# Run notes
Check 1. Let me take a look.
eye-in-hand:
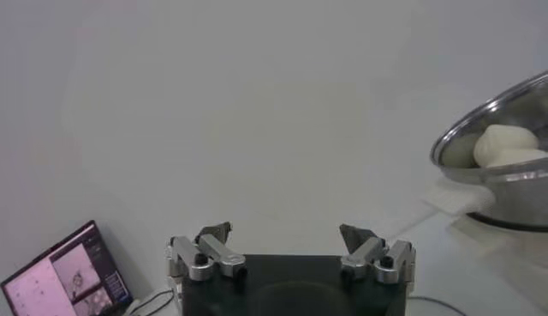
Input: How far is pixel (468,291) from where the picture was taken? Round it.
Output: About 44 centimetres
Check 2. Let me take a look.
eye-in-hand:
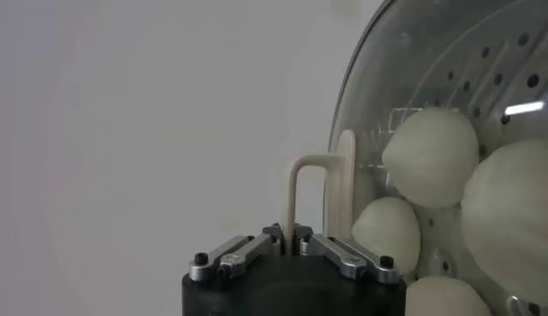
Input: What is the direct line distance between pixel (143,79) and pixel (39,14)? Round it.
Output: About 21 centimetres
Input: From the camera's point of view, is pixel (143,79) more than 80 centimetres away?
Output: No
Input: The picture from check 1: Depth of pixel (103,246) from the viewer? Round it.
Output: About 70 centimetres
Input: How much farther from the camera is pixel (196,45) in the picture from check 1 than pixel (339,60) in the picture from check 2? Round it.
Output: 13 centimetres
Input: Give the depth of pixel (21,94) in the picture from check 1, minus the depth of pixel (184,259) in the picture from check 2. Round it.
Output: 21 centimetres
